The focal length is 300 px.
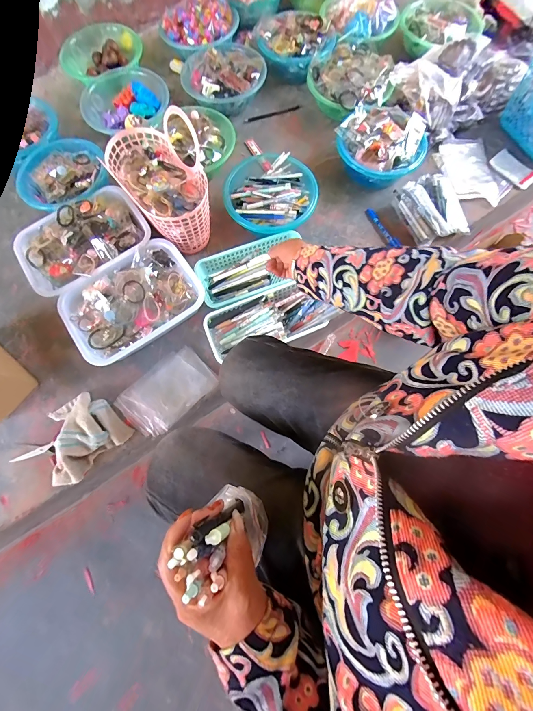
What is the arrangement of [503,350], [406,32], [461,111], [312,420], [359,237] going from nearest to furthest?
[503,350] < [312,420] < [359,237] < [461,111] < [406,32]

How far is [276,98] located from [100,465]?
117.4cm

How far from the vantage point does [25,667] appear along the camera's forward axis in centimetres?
67.2

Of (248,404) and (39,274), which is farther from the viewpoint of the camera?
(39,274)

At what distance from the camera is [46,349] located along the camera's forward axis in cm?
69.9

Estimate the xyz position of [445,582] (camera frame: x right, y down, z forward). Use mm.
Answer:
(74, 94, 124)

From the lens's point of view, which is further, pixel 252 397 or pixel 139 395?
pixel 139 395

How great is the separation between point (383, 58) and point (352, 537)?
120.3 cm

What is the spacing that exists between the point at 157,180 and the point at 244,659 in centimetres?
79.2

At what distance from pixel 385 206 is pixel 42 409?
972 millimetres

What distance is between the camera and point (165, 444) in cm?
40.5

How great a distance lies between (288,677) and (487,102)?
1.318 m

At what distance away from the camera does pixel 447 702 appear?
11.5 centimetres

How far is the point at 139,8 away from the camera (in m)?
1.004

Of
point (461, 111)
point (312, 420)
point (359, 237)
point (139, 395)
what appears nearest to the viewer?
point (312, 420)

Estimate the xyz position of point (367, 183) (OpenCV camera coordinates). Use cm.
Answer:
(27.2, -46.0, 80.5)

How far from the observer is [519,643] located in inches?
4.28

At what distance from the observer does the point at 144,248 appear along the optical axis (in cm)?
69.8

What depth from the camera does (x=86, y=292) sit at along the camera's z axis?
649 mm

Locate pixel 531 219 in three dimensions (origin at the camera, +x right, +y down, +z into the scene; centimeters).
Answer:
(90.0, -46.2, 102.2)

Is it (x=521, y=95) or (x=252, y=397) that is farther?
(x=521, y=95)

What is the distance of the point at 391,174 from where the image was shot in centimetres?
76.6

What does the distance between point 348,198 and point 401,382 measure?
70.4cm
